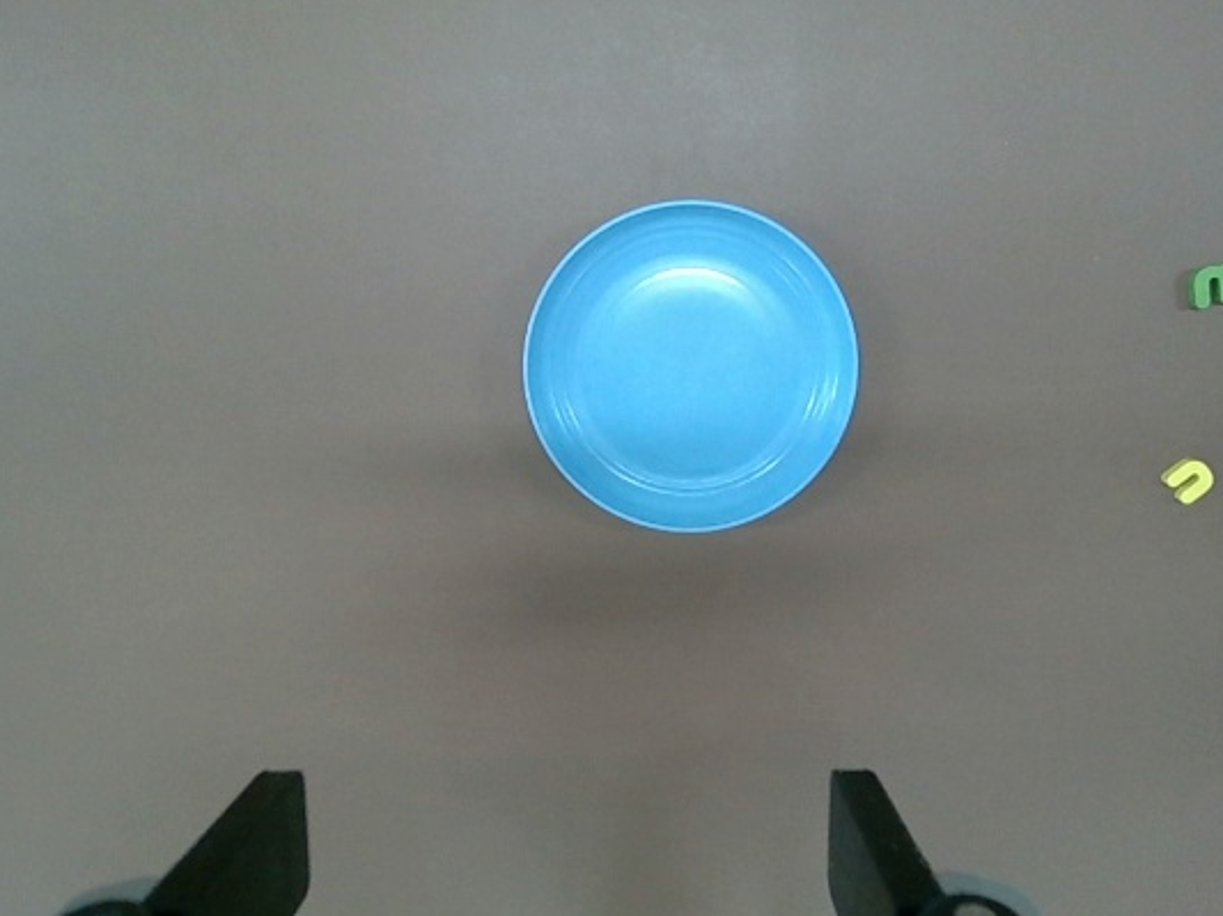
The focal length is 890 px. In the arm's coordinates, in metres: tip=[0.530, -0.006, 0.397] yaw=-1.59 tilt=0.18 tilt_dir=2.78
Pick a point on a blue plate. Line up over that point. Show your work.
Blue plate: pixel (694, 350)
Spot straight below the gripper: (647, 391)
Offset right in the image ~ 0.029 m
Offset up in the image ~ 0.025 m
Image right, in the arm's axes = (cos(yaw), sin(yaw)) = (cos(-1.59), sin(-1.59)) = (-0.019, -1.000)
Image up, in the arm's axes = (-sin(yaw), cos(yaw)) = (1.000, -0.019)
Move = offset right * image right + offset up * image up = 0.029 * (-0.019, -1.000) + 0.025 * (1.000, -0.019) = (0.024, -0.029) m
New position = tip + move = (0.530, -0.006) + (0.024, -0.029) = (0.554, -0.035) m
Distance to move = sqrt(0.024**2 + (-0.029)**2) = 0.038 m
Lined up already (within 0.02 m)? 0.038 >= 0.02, so no
